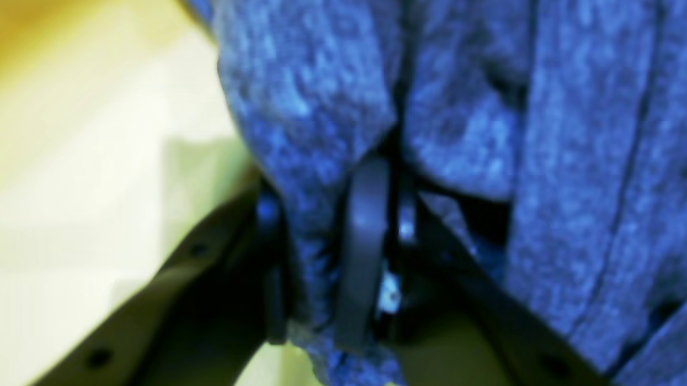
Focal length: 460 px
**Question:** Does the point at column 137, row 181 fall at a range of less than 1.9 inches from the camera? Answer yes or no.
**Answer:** no

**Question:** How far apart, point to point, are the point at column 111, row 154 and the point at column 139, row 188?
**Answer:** Best guess: 0.4 inches.

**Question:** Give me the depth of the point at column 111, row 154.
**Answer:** I'd estimate 4.0 inches.

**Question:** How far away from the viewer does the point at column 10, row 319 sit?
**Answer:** 3.9 inches from the camera.

